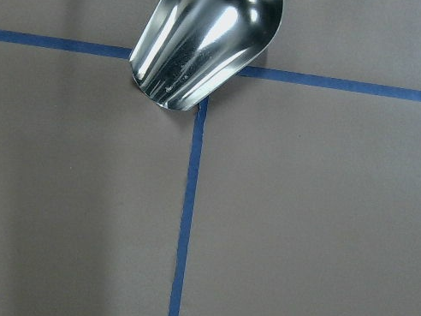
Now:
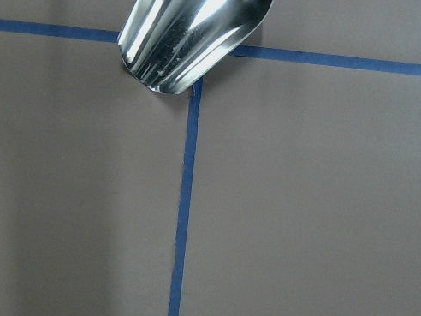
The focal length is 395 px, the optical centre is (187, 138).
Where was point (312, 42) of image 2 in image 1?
[314, 65]
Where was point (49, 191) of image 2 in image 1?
[55, 200]
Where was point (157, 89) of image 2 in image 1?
[164, 105]
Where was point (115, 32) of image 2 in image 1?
[127, 49]
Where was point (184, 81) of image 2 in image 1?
[191, 99]
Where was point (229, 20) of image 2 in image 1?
[236, 43]
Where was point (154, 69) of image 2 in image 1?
[163, 86]
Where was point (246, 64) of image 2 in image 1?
[251, 84]
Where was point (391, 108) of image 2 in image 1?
[387, 131]
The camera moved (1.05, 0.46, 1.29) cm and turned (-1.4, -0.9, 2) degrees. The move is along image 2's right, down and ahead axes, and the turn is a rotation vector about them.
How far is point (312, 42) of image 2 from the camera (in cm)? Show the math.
In image 1: (314, 65)
Lens distortion: small
Corrected for the turn = (314, 65) rotated by (1.4, 0.9, -2) degrees = (319, 50)
Shift in y = 50 - 42 = 8 px, too small to triangulate
Depth by eye ≈ 35.9 cm
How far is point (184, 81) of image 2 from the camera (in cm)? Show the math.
In image 1: (191, 99)
Lens distortion: small
Corrected for the turn = (191, 99) rotated by (1.4, 0.9, -2) degrees = (196, 89)
Shift in x = 196 - 184 = 12 px
Pixels from centre = 196 - 187 = 9 px
Depth = (focal length * move right - pixels from centre * move ahead) / shift = (395 * 1.05 - 9 * 1.29) / 12 = (414.75 - 11.61) / 12 = 403.14 / 12 = 33.6 cm
